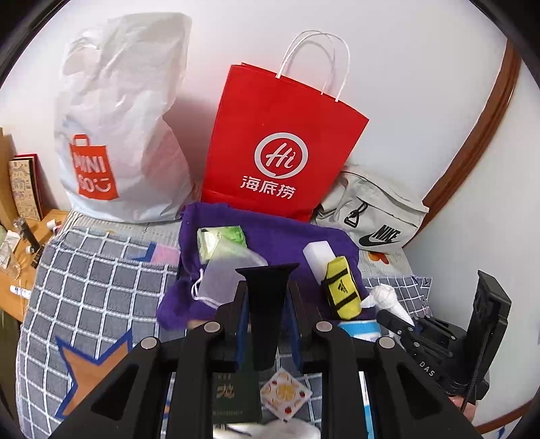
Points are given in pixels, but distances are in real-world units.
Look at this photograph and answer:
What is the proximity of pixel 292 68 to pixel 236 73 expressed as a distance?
0.509ft

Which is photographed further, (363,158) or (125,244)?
(363,158)

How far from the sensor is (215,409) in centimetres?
13.4

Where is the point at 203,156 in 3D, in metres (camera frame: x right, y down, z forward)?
(-0.134, -0.130, 0.398)

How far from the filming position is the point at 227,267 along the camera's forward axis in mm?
287

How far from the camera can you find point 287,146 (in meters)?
0.310

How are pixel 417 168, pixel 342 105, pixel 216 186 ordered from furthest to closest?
pixel 417 168 → pixel 216 186 → pixel 342 105

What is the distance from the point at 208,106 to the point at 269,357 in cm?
39.7

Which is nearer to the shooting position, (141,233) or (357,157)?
(141,233)

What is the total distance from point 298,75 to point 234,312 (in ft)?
1.330

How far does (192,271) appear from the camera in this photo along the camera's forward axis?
272 millimetres

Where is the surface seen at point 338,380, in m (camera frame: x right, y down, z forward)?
(0.021, 0.047, 0.045)

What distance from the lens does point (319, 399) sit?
216 millimetres

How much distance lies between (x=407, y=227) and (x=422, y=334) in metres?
0.373

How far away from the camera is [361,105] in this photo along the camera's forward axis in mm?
375

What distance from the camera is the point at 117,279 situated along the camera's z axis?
9.34 inches

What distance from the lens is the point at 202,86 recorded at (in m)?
0.313

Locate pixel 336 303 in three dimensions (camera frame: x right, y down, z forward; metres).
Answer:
(0.111, 0.137, 0.312)

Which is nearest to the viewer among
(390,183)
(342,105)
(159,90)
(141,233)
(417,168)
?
(159,90)

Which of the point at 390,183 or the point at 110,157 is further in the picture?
the point at 390,183

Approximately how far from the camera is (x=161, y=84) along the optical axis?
0.170 m

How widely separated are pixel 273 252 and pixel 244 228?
6.9 centimetres

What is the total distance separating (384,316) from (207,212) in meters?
0.315
